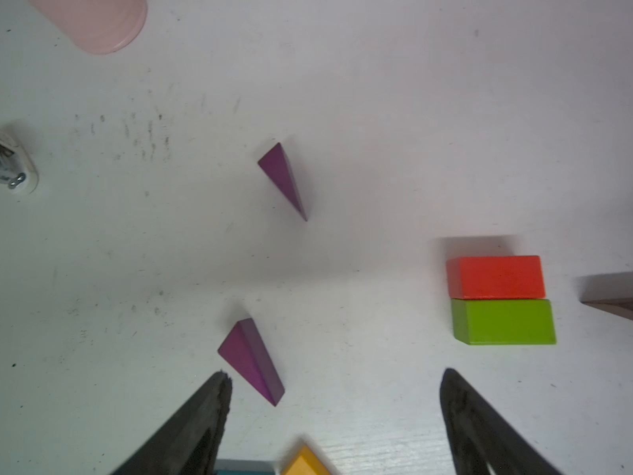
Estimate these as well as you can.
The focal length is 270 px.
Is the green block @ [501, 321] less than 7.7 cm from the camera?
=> No.
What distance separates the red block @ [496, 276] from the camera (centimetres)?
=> Around 18.9 cm.
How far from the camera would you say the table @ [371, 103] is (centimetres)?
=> Around 25.7 cm.
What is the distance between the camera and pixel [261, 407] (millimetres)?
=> Around 224 mm.
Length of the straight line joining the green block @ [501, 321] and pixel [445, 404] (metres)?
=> Around 0.129 m.
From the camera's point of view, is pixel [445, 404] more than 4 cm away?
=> Yes.
